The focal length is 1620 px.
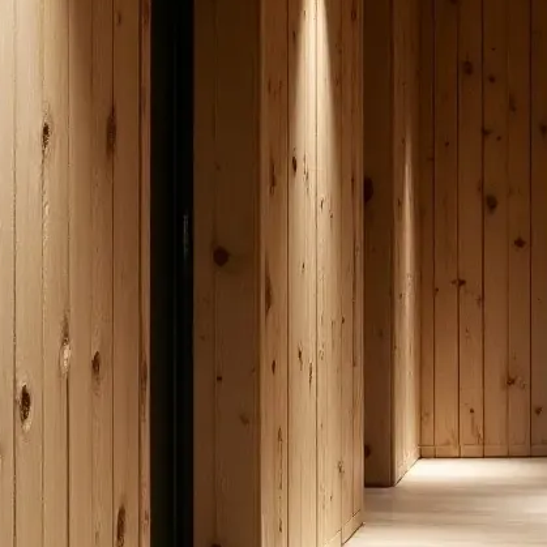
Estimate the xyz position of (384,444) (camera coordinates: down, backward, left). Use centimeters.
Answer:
(75, -706, -48)

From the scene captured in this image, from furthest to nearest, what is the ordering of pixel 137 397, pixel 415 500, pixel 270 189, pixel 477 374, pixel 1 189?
pixel 477 374
pixel 415 500
pixel 270 189
pixel 137 397
pixel 1 189

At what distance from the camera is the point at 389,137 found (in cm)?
705

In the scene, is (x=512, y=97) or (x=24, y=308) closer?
(x=24, y=308)

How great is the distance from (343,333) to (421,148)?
2.29 m

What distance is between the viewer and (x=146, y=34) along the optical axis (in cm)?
346

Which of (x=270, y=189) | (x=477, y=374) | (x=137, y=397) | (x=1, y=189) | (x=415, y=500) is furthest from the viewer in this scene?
(x=477, y=374)

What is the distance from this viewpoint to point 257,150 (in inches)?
177

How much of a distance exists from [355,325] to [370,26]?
151cm

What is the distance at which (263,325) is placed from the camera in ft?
14.9

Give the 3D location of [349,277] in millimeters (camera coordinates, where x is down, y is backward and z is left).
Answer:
(15, -6064, -284)

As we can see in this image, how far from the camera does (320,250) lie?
215 inches

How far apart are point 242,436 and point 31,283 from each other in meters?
1.84

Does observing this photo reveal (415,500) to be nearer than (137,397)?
No

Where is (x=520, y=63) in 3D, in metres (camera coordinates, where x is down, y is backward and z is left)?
(-1.04, -7.93, -1.22)

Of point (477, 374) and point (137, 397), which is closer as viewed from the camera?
point (137, 397)

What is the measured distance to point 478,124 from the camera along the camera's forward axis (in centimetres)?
798

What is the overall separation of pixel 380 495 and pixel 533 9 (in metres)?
2.61

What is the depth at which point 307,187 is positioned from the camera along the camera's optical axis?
5238 millimetres

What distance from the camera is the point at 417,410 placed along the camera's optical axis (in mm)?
7918

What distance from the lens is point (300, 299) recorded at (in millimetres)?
5118

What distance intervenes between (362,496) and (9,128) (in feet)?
12.6

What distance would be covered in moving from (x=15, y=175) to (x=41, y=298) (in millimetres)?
250
